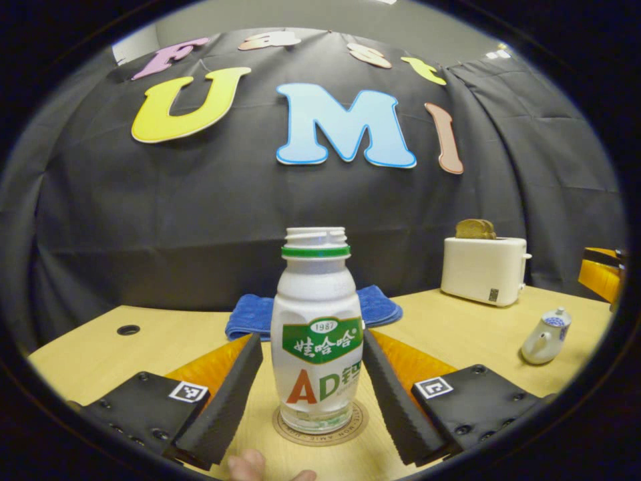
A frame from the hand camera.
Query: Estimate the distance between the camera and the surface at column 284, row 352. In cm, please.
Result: Approximately 10.6 centimeters.
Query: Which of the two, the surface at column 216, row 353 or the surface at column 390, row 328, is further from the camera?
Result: The surface at column 390, row 328.
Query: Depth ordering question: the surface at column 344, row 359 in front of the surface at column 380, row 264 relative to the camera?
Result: Yes.
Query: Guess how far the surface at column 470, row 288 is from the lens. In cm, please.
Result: Approximately 43.9 centimeters.
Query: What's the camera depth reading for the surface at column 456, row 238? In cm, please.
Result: Approximately 49.9 centimeters.
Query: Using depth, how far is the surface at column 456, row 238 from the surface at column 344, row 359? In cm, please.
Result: Approximately 53.8 centimeters.
